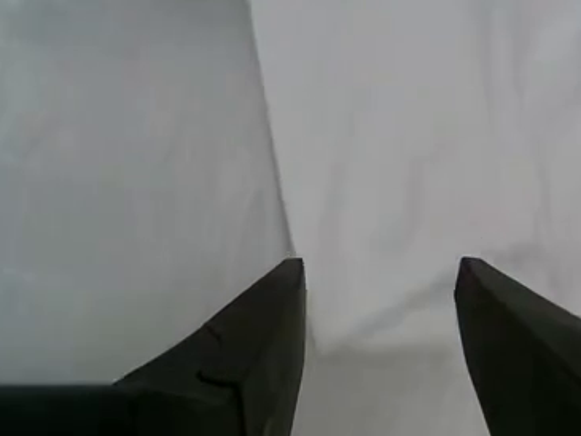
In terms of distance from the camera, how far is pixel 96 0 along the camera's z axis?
12.90 inches

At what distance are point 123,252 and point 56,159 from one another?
0.233ft

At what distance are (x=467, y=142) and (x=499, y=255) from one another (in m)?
0.063

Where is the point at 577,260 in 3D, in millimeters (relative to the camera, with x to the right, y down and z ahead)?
(145, 21, 248)

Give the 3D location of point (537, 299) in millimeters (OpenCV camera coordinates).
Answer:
(41, 13, 82)

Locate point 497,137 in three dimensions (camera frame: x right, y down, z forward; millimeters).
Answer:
(113, -44, 270)

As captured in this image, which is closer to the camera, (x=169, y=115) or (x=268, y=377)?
(x=268, y=377)

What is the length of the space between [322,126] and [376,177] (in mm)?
42

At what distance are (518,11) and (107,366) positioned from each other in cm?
29.8

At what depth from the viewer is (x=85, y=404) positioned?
0.036 metres

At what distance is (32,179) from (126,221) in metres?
0.064

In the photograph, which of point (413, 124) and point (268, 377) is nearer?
point (268, 377)

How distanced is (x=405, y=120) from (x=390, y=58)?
39mm

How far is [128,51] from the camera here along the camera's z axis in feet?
1.035

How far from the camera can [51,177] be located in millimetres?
300

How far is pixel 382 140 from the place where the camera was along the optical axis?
277 millimetres

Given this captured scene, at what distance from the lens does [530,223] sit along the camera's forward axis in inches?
10.09

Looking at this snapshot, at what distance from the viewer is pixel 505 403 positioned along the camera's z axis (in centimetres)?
8.1

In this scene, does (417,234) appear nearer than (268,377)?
No

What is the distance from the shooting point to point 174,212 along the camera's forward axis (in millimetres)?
286

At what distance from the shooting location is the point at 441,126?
27.5 centimetres
